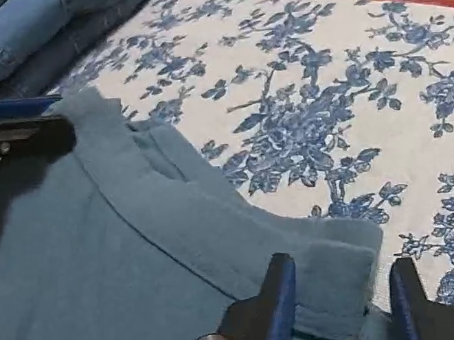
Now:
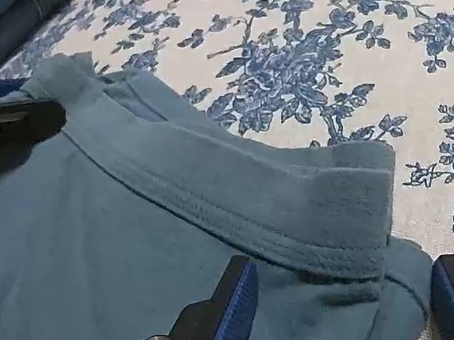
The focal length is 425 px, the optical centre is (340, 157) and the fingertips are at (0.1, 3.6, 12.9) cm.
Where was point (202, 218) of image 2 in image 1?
[204, 270]
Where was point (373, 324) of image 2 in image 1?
out of view
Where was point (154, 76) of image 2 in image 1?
[175, 128]
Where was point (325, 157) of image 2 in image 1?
[319, 228]
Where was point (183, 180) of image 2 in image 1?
[190, 233]
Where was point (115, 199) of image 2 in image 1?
[128, 244]
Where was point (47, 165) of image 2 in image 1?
[68, 204]
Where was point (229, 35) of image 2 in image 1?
[249, 88]
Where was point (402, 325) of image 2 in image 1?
out of view
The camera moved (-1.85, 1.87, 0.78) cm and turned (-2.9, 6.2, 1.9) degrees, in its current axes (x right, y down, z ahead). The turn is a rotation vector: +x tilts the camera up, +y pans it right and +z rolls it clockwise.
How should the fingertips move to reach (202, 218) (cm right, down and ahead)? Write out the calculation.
In image 1: (204, 270)
Lens distortion: too large to triangulate
Depth ≈ 13.5 cm
Right of the camera ≈ -4.6 cm
Down from the camera ≈ 2.0 cm
From the fingertips = (right, down, depth) − fingertips = (-4.6, 2.0, 13.5) − (0.1, 3.6, 12.9) = (-4.7, -1.6, 0.6) cm
Is that point where the fingertips would close? maybe
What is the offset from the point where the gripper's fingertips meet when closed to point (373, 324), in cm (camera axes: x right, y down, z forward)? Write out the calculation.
In image 1: out of view, so can't triangulate
Depth ≈ 10.9 cm
Right of the camera ≈ 0.9 cm
Down from the camera ≈ 4.5 cm
From the fingertips = (right, down, depth) − fingertips = (0.9, 4.5, 10.9) − (0.1, 3.6, 12.9) = (0.8, 0.9, -2.0) cm
Is that point where the fingertips would close? yes
